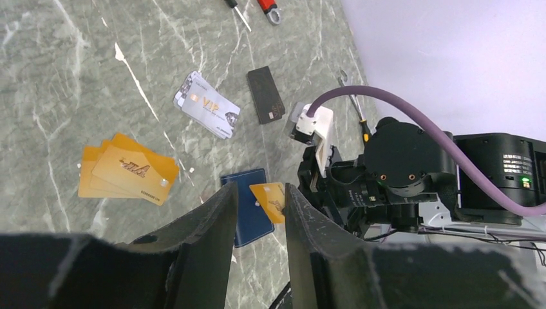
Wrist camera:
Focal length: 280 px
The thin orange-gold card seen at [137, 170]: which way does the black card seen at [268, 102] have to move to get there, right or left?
left
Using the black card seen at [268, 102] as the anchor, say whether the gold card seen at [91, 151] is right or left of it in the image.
left
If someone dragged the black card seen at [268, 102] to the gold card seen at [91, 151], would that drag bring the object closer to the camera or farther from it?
closer
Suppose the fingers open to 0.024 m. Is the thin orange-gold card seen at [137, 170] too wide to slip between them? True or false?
true
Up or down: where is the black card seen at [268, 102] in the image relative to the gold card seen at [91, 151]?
up
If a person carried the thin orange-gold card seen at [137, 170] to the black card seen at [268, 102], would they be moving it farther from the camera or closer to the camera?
farther
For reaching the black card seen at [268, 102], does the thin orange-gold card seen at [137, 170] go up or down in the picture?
up
